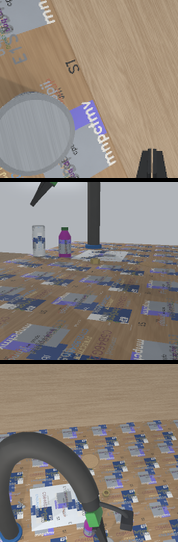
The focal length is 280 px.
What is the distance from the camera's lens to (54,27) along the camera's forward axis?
332 mm

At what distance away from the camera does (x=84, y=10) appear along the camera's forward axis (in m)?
1.137

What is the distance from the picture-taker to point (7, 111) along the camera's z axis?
19.3cm

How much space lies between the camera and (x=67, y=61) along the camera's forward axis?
33.5 cm

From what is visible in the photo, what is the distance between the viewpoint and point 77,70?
33.7cm

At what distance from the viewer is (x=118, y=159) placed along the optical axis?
1.141 ft
